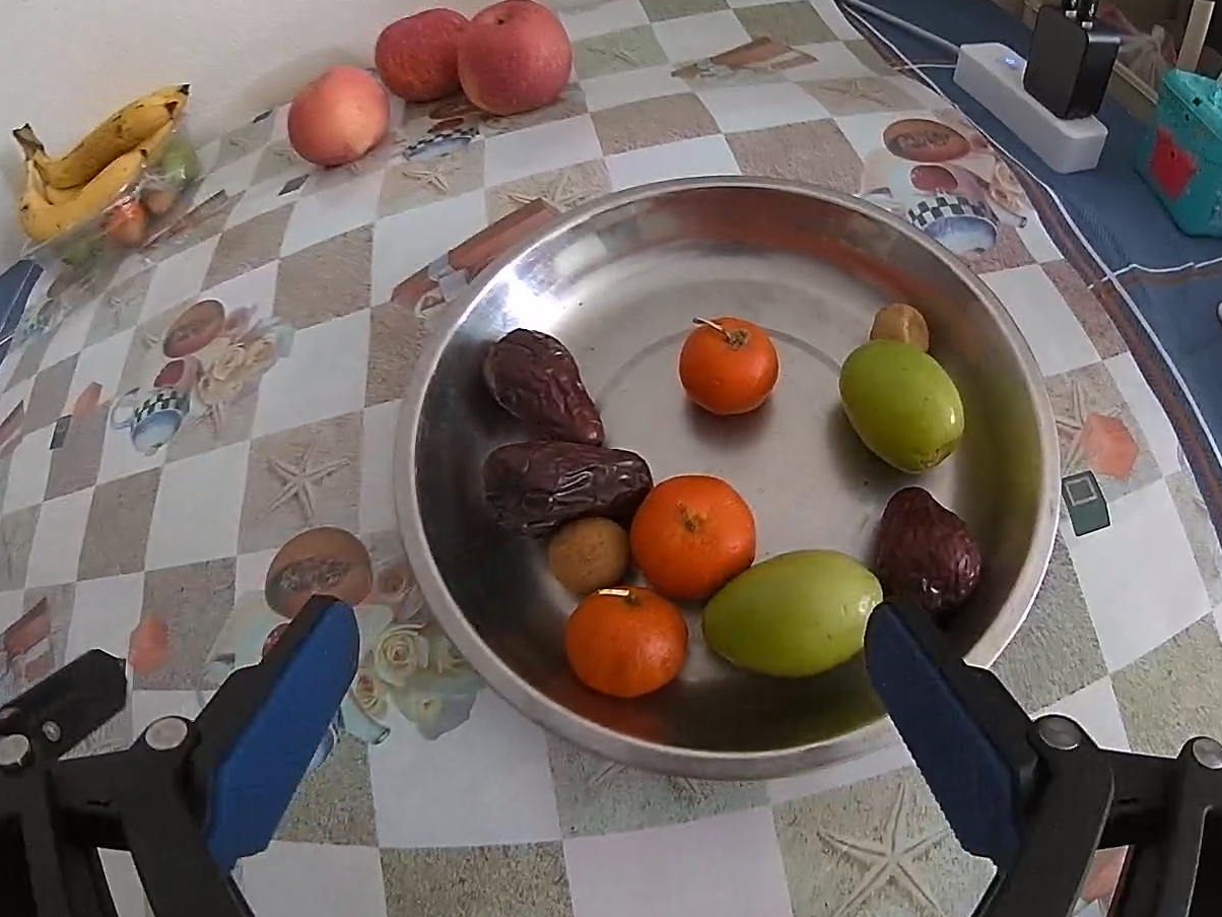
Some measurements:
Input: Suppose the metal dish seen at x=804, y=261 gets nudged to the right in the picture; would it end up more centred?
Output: No.
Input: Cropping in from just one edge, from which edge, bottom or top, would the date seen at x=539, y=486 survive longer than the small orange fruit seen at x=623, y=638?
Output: Bottom.
